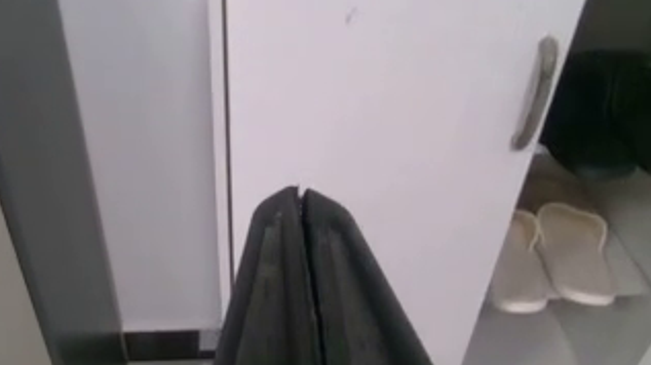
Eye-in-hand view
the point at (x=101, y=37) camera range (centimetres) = 76
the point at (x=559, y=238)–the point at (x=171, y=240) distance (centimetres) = 51
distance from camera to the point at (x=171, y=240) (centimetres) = 95
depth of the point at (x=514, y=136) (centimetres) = 56
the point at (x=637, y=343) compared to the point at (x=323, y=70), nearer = point at (x=323, y=70)
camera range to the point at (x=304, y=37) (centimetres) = 49
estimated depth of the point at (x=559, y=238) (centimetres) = 85
